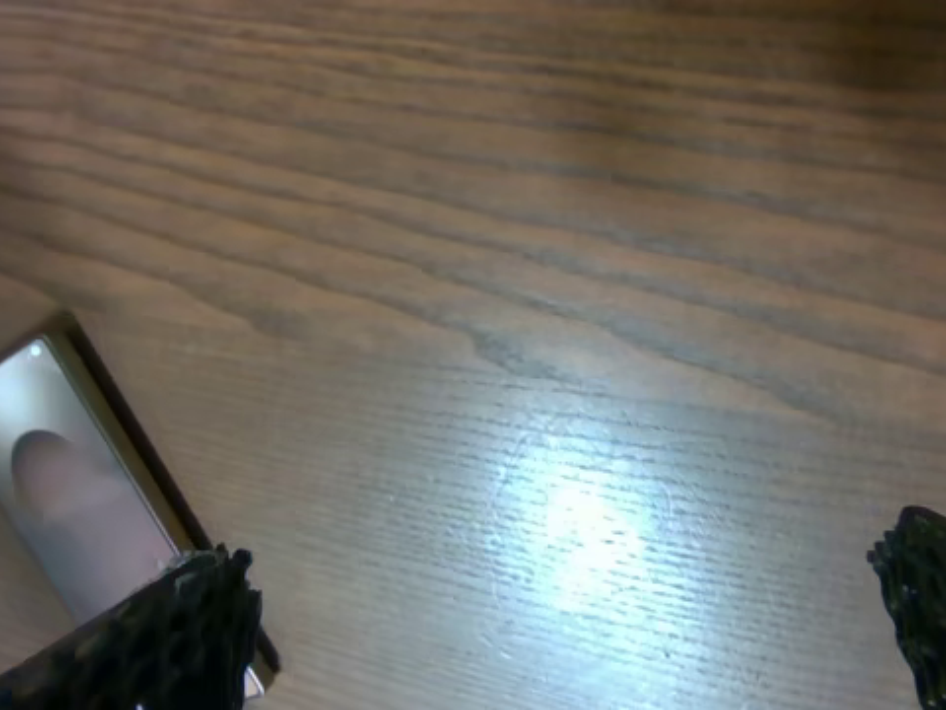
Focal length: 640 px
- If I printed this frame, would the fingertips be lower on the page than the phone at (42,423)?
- Yes.
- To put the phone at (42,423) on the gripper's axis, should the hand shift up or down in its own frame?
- It's down in the gripper's frame.
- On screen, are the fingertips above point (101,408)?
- No.
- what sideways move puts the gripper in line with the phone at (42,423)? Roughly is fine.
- Looks like 19 centimeters to the left.
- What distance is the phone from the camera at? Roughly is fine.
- About 24 centimeters.
